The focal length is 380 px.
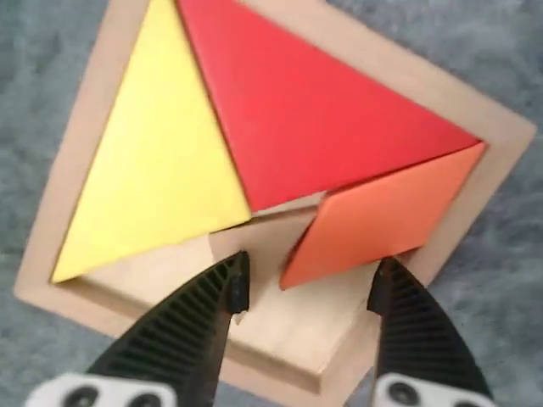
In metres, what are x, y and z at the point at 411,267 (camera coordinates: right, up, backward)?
(0.041, -0.020, -0.120)

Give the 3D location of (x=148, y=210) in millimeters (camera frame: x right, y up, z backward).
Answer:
(-40, -2, -115)

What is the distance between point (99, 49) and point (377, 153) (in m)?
0.079

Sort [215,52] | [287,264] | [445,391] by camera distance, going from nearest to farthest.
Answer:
[445,391] → [215,52] → [287,264]

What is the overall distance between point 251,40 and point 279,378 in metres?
0.111

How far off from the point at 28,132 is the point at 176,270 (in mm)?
60

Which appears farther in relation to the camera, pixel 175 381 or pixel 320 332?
pixel 320 332

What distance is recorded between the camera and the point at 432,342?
0.088 meters

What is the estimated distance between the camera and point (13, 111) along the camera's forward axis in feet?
0.364

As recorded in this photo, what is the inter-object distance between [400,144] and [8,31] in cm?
11.2

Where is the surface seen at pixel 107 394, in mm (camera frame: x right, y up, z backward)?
(-32, -35, -71)

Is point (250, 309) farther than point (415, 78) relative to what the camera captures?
Yes

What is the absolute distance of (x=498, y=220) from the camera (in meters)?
0.124

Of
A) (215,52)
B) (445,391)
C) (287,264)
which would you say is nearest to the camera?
(445,391)

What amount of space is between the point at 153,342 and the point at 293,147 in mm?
61

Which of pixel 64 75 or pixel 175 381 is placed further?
pixel 64 75

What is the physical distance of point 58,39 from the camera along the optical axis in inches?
4.12

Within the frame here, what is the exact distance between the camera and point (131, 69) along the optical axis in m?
0.101

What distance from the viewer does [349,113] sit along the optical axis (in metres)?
0.106

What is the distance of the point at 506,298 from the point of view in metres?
0.133

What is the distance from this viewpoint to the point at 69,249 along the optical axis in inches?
4.71

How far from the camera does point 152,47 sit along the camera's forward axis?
0.100m

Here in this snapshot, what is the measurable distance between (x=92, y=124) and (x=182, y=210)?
0.034 m
